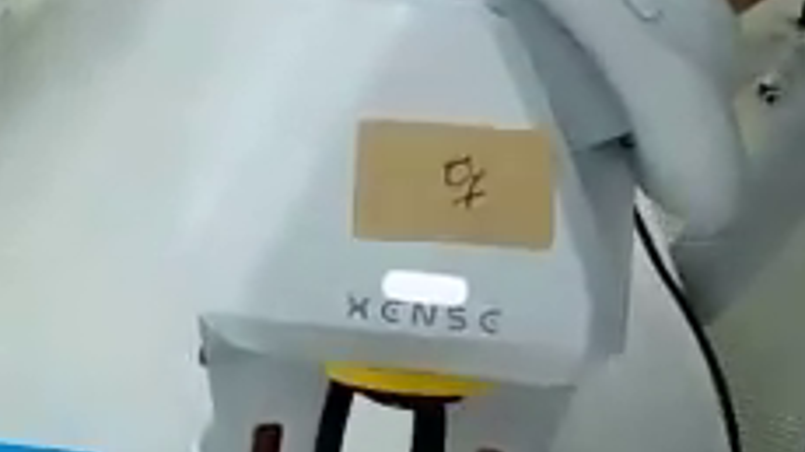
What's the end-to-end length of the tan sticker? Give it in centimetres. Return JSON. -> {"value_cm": 2.5}
